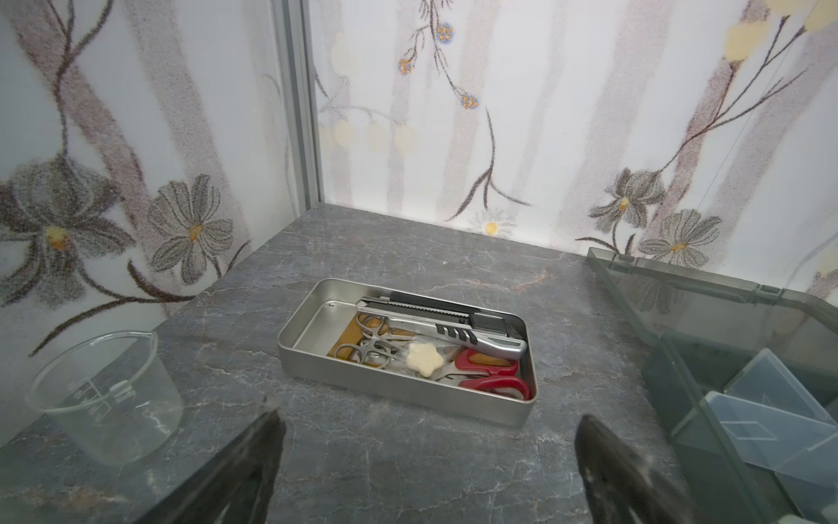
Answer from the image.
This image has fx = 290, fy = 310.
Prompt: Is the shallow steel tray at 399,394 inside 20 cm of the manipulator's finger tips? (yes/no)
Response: Yes.

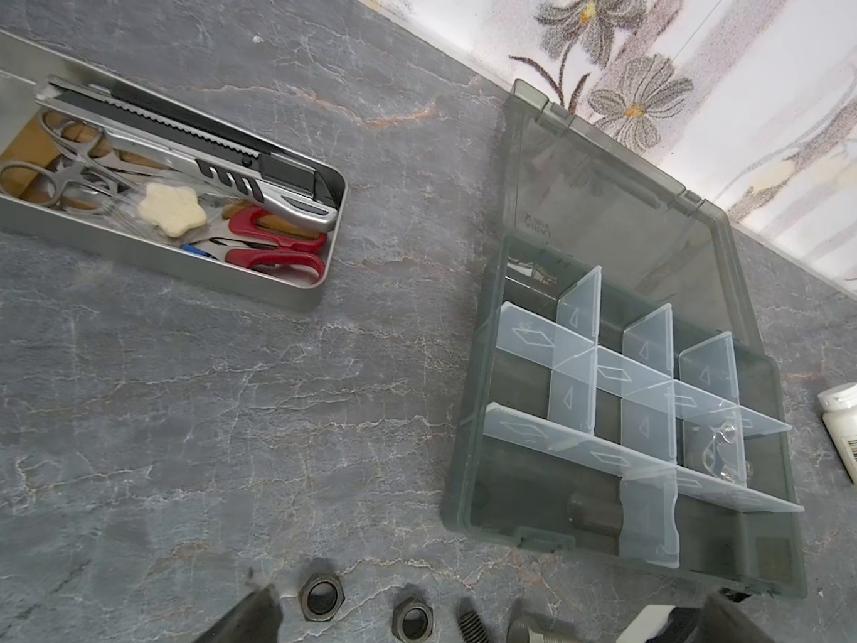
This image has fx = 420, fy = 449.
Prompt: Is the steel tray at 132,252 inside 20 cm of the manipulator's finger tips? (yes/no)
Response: No.

